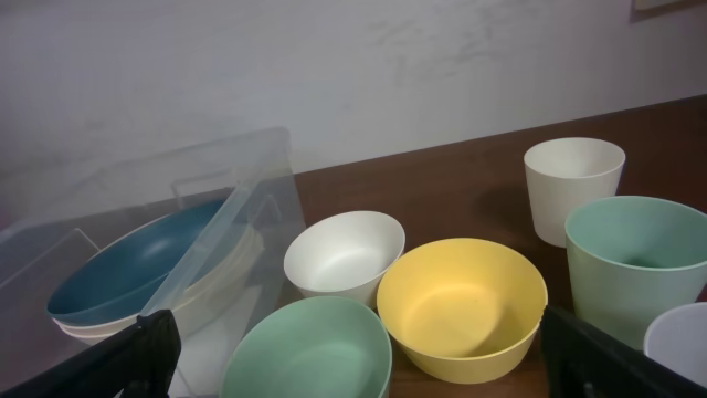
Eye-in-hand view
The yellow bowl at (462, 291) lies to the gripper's right.
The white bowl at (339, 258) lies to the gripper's left.
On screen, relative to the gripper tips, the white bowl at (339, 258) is higher.
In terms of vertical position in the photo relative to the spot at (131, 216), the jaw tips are further down.
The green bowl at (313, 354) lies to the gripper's left.
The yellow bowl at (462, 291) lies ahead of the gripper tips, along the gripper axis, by 7.2 inches.
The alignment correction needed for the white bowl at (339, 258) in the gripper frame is 0.5 inches to the left and 6.2 inches down.
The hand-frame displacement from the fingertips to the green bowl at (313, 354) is 1.2 inches to the left, 6.7 inches down and 5.7 inches forward.
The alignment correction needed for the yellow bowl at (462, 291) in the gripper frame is 3.9 inches to the right and 5.4 inches down.
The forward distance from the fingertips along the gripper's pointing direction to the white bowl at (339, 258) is 10.4 inches.
